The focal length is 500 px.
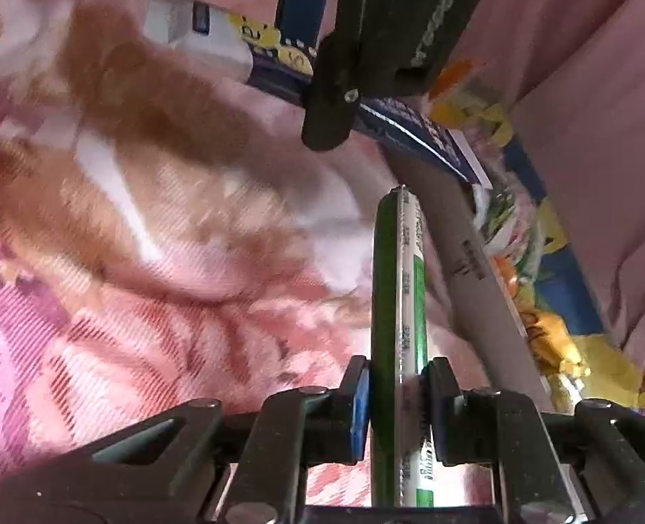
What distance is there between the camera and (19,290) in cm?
12.3

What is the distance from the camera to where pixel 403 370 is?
130 millimetres

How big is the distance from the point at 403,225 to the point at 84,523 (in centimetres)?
12.9

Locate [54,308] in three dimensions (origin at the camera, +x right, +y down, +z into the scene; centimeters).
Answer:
(-7.8, 1.4, 13.0)

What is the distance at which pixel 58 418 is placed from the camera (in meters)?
0.120

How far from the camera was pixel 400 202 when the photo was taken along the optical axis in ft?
0.543

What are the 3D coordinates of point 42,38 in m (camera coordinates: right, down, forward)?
(-0.104, -0.077, 0.147)

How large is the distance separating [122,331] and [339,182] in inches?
5.83

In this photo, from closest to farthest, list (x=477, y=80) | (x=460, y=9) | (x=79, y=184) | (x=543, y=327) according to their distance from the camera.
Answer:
(x=460, y=9) < (x=79, y=184) < (x=543, y=327) < (x=477, y=80)

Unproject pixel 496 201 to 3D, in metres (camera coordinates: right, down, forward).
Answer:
(0.110, -0.039, 0.305)

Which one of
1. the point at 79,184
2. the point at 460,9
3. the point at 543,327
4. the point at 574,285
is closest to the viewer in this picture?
the point at 460,9

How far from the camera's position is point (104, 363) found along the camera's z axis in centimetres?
13.5

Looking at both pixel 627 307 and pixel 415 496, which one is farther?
pixel 627 307

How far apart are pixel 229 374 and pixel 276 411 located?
0.262ft

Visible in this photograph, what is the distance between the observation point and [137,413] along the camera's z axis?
0.139 meters

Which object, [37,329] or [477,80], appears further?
[477,80]

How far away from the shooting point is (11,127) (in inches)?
5.12

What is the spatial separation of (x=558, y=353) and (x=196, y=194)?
19.9 centimetres

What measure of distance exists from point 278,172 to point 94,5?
11.3 centimetres

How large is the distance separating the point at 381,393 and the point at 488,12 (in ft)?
1.565

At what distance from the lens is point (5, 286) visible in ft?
0.393

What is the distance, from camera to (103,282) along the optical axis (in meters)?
0.146

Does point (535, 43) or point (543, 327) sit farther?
point (535, 43)
